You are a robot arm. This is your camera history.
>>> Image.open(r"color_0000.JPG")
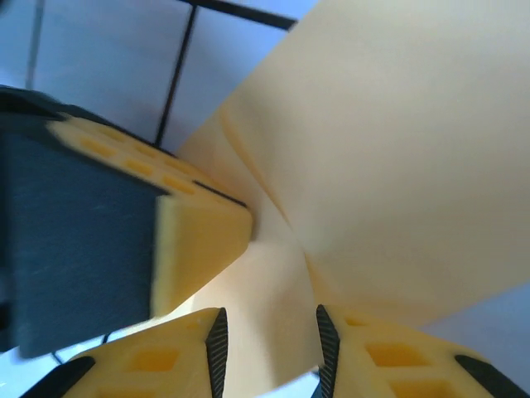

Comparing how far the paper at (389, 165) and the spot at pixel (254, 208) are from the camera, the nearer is the paper at (389, 165).
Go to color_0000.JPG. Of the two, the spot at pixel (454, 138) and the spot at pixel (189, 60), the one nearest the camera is the spot at pixel (454, 138).
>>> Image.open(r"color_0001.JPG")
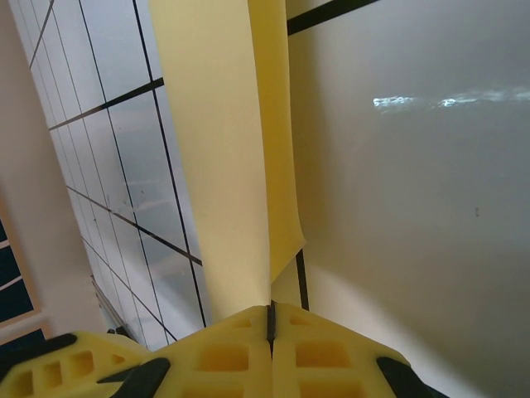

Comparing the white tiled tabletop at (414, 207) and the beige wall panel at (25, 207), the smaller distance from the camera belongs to the white tiled tabletop.
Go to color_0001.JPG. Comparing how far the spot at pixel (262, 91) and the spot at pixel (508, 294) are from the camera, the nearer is the spot at pixel (508, 294).
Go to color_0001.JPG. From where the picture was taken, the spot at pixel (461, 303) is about 0.074 m away.
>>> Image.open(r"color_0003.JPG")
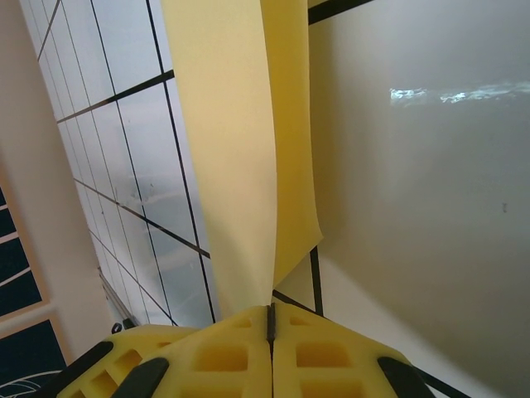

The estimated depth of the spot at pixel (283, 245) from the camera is 0.113 m.
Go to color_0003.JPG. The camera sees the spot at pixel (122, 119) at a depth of 0.252 m.
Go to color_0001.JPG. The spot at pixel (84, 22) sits 0.237 m from the camera.
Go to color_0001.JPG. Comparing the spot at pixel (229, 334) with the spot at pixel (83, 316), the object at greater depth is the spot at pixel (83, 316).
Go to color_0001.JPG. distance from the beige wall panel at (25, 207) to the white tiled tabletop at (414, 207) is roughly 0.696 m
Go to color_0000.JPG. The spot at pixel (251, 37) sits 0.110 m from the camera.
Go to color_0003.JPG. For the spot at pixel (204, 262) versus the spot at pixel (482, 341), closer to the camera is the spot at pixel (482, 341).
